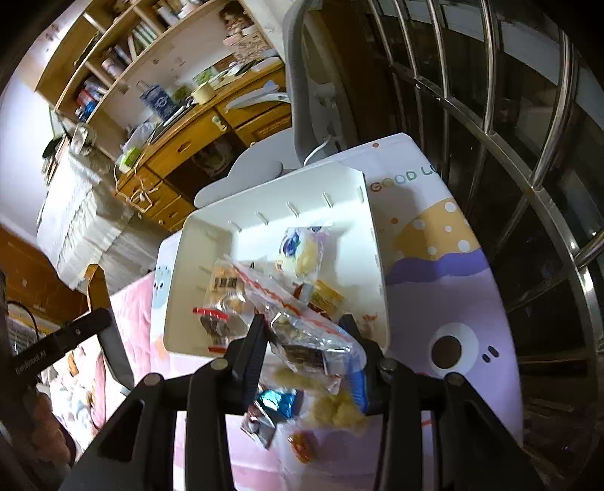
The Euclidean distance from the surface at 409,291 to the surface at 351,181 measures 171 mm.
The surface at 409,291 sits 270 mm from the camera.
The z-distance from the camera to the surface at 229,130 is 922 mm.
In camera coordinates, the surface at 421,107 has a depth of 407 mm.
